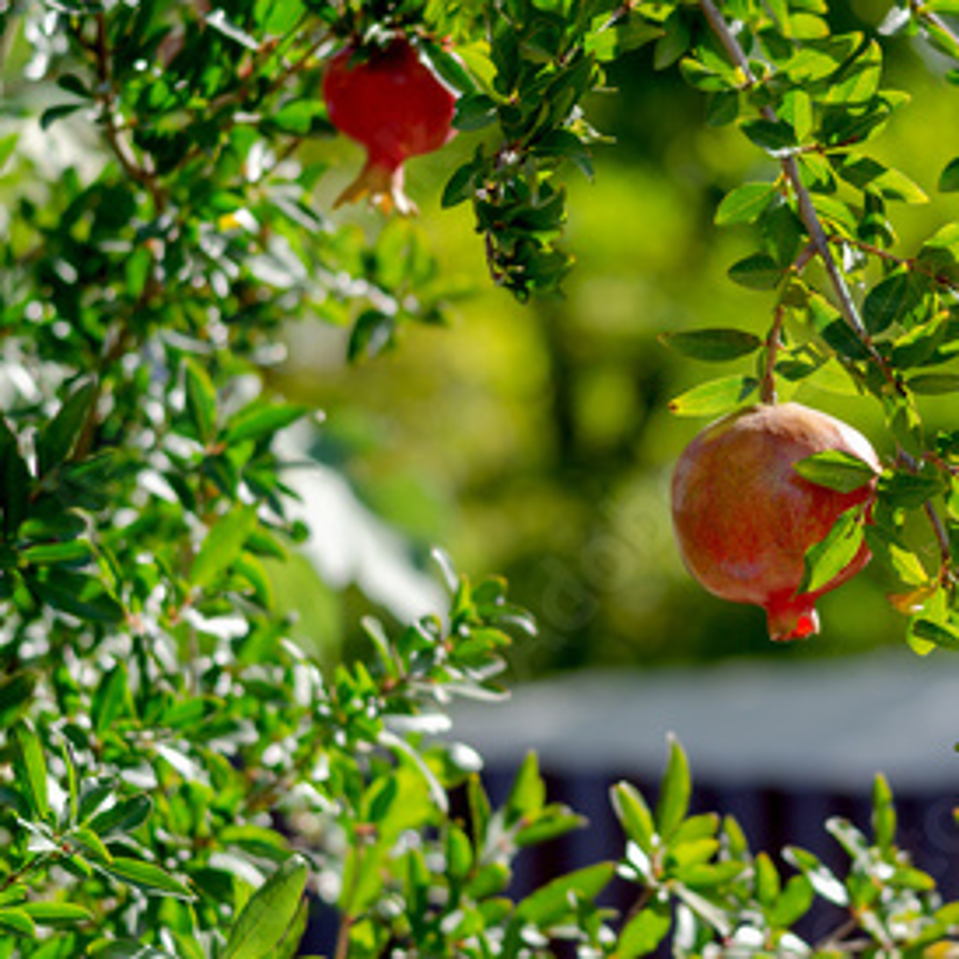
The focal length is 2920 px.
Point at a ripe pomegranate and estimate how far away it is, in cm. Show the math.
Pixel: (764, 509)
Endpoints: (771, 407), (771, 635)
Apparent size = 635 - 407 = 228 px
Actual size ≈ 8.4 cm
Depth = focal length × actual size / apparent size = 2920 × 8.4 / 228 = 107.6 cm
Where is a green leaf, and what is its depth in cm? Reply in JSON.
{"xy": [267, 915], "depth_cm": 105.6}
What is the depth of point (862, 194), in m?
1.115
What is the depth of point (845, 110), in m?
1.082
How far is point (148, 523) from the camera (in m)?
1.308
